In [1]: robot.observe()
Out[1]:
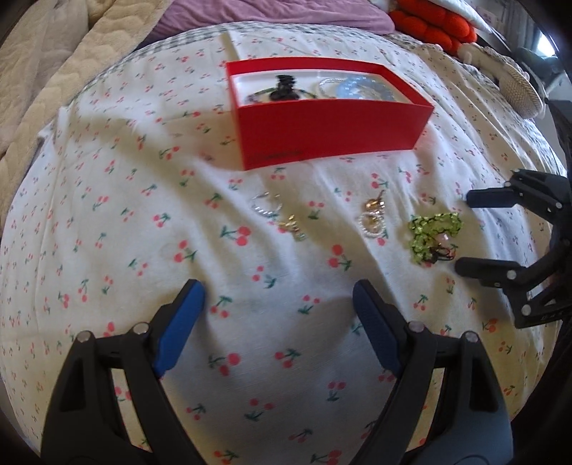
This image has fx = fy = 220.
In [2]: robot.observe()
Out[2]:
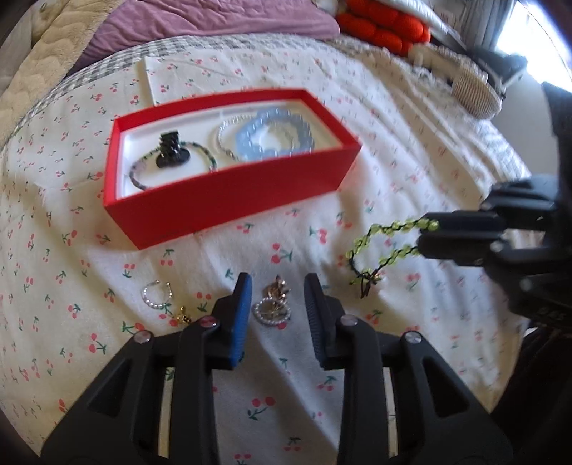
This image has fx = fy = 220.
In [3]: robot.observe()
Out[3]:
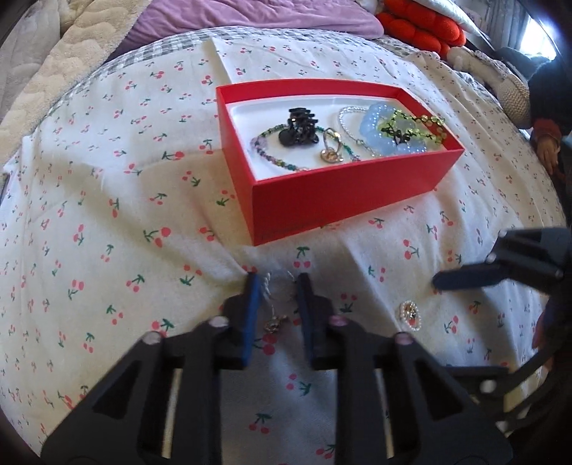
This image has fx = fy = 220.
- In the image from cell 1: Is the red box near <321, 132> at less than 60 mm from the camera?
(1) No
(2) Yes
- (1)
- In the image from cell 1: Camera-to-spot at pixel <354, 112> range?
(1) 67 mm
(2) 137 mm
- (2)
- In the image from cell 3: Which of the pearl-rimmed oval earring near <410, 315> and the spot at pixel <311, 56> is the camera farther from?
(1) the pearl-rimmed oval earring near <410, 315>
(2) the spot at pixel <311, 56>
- (2)
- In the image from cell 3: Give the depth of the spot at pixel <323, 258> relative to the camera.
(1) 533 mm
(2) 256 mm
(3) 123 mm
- (3)
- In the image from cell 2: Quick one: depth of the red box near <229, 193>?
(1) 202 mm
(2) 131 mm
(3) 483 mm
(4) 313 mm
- (2)
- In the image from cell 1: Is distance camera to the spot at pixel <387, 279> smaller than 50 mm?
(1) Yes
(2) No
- (2)
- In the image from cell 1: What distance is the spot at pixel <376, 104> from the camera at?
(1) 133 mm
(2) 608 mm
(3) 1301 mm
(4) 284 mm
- (1)
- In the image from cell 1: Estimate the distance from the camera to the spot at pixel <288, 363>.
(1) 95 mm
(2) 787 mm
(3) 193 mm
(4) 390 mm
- (1)
